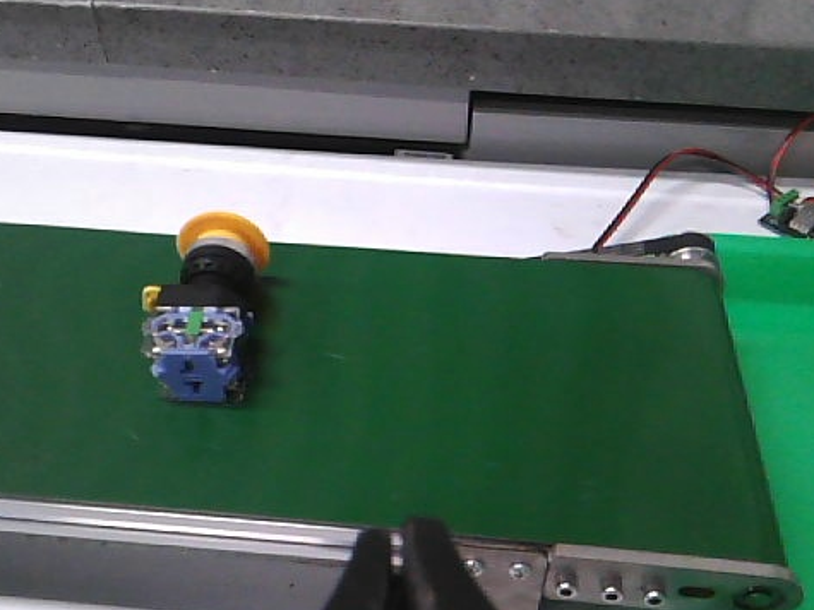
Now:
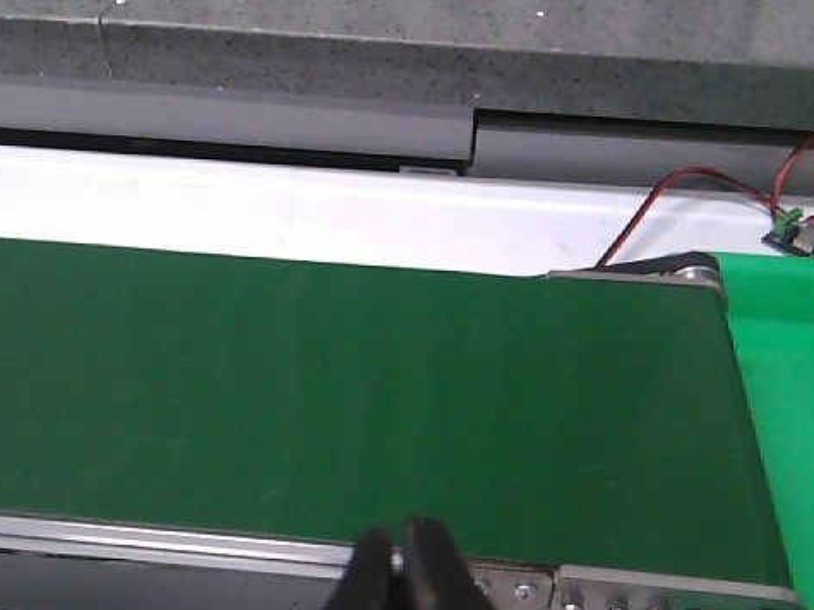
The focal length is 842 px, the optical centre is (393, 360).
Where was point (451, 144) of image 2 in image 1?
[447, 127]
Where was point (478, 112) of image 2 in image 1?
[474, 94]
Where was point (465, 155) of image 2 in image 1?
[460, 138]
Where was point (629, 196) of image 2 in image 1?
[626, 178]
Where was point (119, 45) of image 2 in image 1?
[112, 28]
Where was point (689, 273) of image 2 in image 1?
[684, 254]
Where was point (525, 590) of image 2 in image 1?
[519, 569]
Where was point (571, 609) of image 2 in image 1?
[565, 587]
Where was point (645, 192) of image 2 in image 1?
[641, 174]
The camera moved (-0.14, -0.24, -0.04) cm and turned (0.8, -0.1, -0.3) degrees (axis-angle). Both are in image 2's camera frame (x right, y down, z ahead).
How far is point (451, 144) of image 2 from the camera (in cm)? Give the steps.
Match in image 1: (447, 127)
Lens distortion: small
With the camera's turn undone = (447, 127) rotated by (-0.8, 0.1, 0.3) degrees = (449, 140)
Parallax in y = 140 - 144 = -4 px, too small to triangulate
Depth ≈ 55.3 cm
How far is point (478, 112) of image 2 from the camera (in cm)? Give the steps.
Match in image 1: (474, 94)
Lens distortion: small
With the camera's turn undone = (474, 94) rotated by (-0.8, 0.1, 0.3) degrees = (476, 107)
Parallax in y = 107 - 112 = -5 px, too small to triangulate
Depth ≈ 54.0 cm
